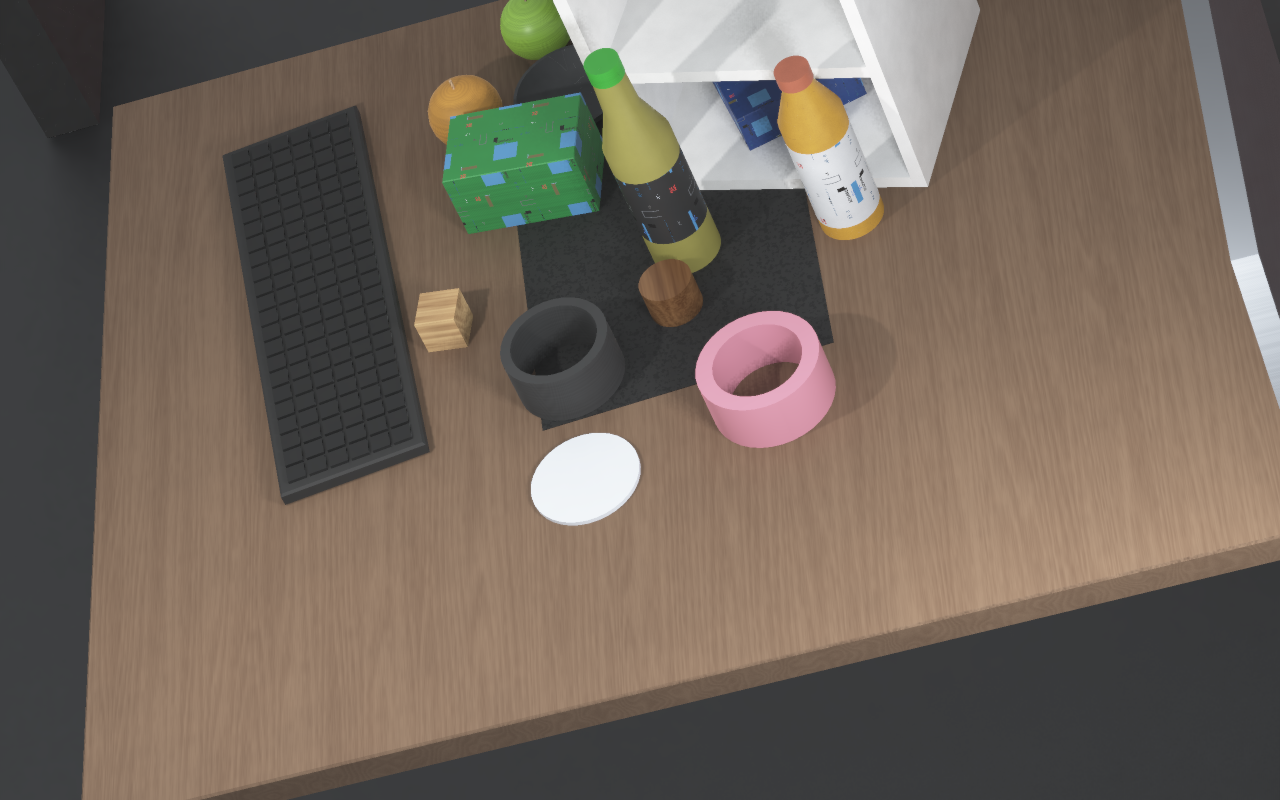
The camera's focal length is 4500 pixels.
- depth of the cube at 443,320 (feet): 12.5
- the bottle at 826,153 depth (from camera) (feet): 12.1
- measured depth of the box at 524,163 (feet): 12.6
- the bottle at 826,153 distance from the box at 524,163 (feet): 1.0
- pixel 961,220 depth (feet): 12.2
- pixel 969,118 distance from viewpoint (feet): 12.5
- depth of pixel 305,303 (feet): 12.8
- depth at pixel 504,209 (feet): 12.7
